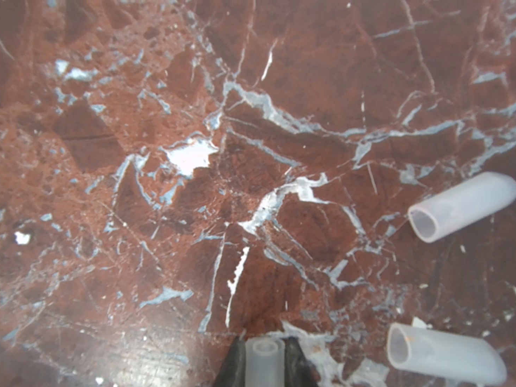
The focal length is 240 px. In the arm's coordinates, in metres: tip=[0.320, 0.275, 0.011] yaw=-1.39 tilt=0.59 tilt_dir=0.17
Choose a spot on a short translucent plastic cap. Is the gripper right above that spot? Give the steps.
Short translucent plastic cap: pixel (264, 379)
Going straight down, the gripper lands at: (264, 347)
Gap right in the image ≈ 0.000 m
Gap up in the image ≈ -0.009 m
Image right, in the arm's axes = (cos(yaw), sin(yaw)) = (cos(-1.39), sin(-1.39)) = (0.180, -0.984)
Image up, in the arm's axes = (-sin(yaw), cos(yaw)) = (0.984, 0.180)
Move = gap right · image right + gap up · image up = 0.000 · (0.180, -0.984) + (-0.009) · (0.984, 0.180) = (-0.009, -0.002) m
Goal = tip + move = (0.320, 0.275) + (-0.009, -0.002) = (0.311, 0.273) m
Length of the move = √((-0.009)² + (-0.002)²) = 0.009 m
Lined up (within 0.02 m)? 0.009 < 0.02, so yes
